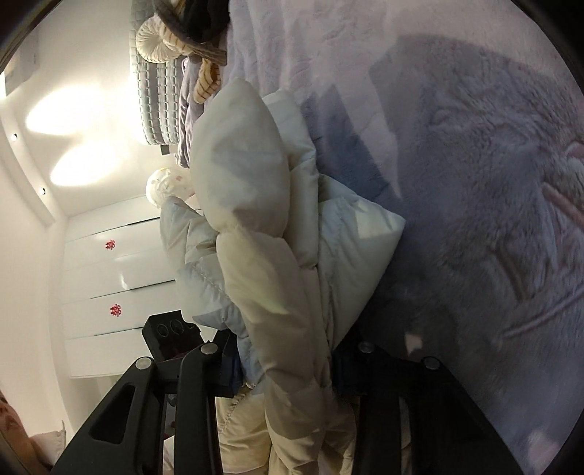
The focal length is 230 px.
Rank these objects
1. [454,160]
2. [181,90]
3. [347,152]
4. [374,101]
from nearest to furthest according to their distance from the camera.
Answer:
[454,160]
[374,101]
[347,152]
[181,90]

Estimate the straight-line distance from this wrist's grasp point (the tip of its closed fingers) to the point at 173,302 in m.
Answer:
2.09

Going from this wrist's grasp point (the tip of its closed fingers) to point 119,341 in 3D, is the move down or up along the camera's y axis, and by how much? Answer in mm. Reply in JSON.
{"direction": "down", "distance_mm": 844}

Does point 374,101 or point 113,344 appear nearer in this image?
point 374,101

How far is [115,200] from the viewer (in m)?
2.04

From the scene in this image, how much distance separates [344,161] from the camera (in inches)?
4.80

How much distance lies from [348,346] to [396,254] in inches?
1.92

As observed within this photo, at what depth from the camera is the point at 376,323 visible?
0.12 meters

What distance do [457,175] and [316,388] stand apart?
9.4cm

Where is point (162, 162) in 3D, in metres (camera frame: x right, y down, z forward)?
(-1.287, -0.902, 1.957)

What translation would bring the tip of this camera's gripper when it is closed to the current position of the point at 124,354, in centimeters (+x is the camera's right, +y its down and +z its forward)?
(-152.5, 95.5, 140.0)

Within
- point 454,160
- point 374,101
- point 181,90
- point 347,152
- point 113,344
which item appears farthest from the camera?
point 113,344

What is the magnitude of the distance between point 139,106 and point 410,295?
1907 mm

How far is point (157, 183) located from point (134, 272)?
90.8 centimetres

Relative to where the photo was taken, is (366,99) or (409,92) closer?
(409,92)

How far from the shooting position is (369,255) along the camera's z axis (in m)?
0.09

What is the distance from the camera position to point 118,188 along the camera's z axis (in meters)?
1.94

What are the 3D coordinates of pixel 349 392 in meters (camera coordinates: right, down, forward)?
(0.023, 0.052, 0.067)

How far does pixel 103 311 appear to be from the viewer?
1.60 meters

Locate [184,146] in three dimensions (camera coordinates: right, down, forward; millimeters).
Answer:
(-698, -700, 1308)

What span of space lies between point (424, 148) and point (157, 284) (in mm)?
2248

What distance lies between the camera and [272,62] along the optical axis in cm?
15.9

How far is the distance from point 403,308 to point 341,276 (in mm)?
42

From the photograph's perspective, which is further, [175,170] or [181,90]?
[175,170]

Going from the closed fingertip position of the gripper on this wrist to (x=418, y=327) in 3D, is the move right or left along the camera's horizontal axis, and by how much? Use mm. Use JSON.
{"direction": "right", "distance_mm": 62}

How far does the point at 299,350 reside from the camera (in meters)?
0.07

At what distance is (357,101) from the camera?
0.10 metres
